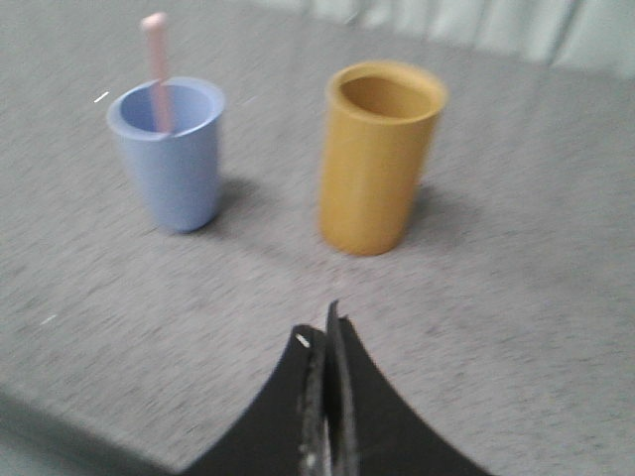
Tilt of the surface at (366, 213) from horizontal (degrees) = 89 degrees
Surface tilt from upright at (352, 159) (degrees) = 1 degree
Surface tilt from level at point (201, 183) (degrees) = 83 degrees
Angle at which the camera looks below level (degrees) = 46 degrees
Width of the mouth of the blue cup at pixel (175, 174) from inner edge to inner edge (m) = 0.073 metres
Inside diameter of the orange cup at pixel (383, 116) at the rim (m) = 0.074 metres
